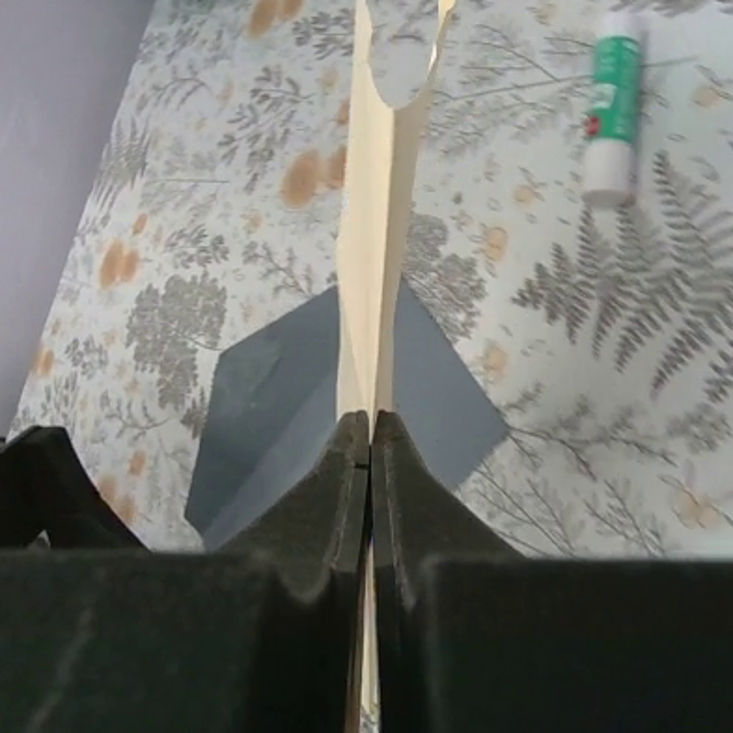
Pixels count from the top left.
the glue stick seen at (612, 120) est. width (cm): 2.0
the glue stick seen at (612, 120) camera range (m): 0.299
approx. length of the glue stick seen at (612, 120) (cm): 8.4
